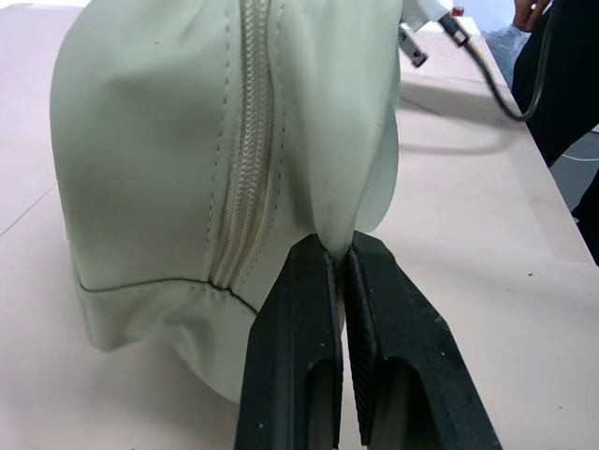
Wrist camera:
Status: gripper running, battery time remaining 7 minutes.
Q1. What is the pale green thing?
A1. It looks like a soft pouch or bag with stitched seams.

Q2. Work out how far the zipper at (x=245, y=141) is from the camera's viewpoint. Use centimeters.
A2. ~9.3 centimeters

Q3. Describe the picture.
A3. A dark two-jawed gripper pinches a pale green zippered item above a light-coloured table, with a cable and part of a person in the background.

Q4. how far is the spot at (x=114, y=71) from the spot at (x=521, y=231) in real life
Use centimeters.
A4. ~27.1 centimeters

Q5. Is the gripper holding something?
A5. Yes, the gripper is pinching some pale green material.

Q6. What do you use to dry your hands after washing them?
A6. A towel

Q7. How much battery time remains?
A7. 7 minutes

